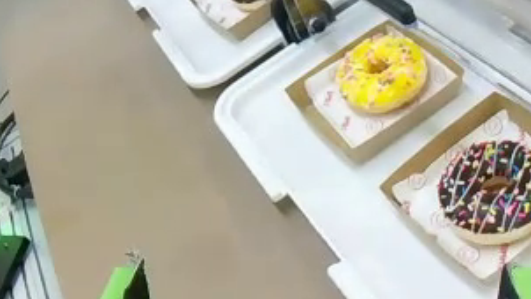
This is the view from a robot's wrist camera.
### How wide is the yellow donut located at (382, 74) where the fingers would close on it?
87 mm or so.

